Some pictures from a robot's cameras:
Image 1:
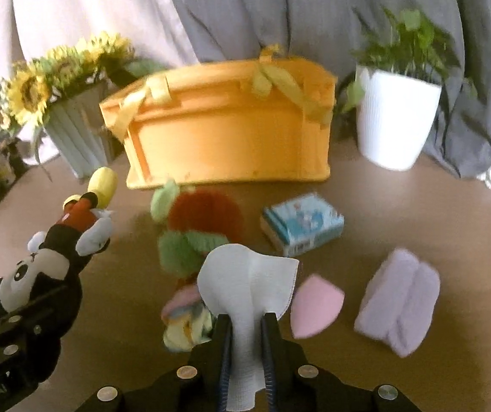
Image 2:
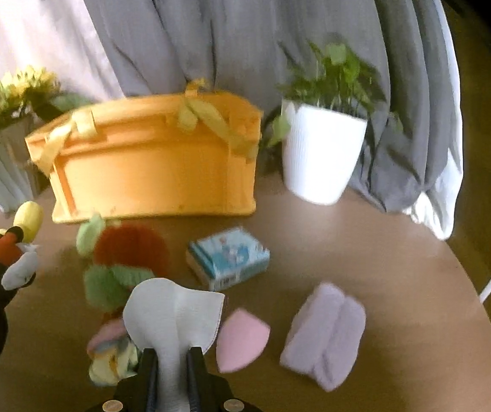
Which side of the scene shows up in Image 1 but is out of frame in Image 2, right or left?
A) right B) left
B

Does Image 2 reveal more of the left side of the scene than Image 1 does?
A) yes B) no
B

